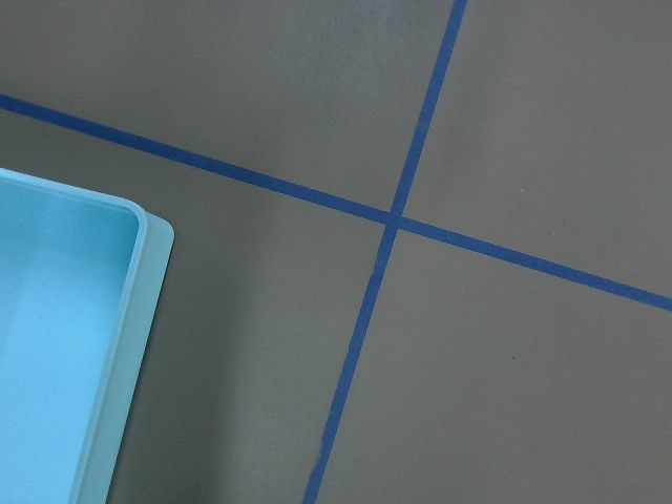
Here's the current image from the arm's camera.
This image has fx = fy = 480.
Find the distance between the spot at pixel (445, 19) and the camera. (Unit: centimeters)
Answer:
38.6 cm.
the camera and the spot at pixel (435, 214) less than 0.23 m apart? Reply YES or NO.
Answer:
NO.
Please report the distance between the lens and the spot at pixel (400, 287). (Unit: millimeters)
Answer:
389 mm.
